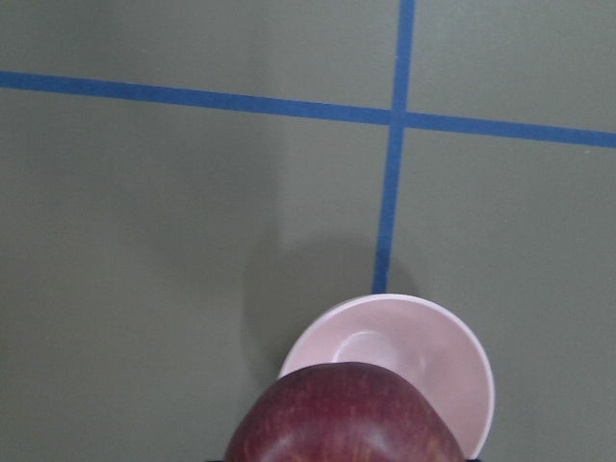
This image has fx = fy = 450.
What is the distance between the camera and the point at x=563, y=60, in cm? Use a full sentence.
From the viewpoint of this photo, the point at x=563, y=60 is 29.3 cm away.
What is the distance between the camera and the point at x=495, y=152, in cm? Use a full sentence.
From the viewpoint of this photo, the point at x=495, y=152 is 29.4 cm away.
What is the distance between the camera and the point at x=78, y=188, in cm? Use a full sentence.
From the viewpoint of this photo, the point at x=78, y=188 is 27.6 cm away.
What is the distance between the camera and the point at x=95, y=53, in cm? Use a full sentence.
From the viewpoint of this photo, the point at x=95, y=53 is 27.2 cm away.
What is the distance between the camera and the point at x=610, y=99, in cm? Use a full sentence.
From the viewpoint of this photo, the point at x=610, y=99 is 29.7 cm away.
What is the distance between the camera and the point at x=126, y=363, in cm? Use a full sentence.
From the viewpoint of this photo, the point at x=126, y=363 is 28.4 cm away.
